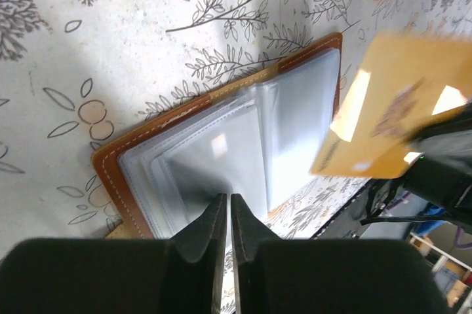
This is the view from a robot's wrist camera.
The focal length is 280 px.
Is the tan credit card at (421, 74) leftwards compared to the claw? Write 1 for yes and 0 for no.

0

How far in the gripper's pointing direction does the tan credit card lie beyond the fingertips? No need to be exact.

18 mm.

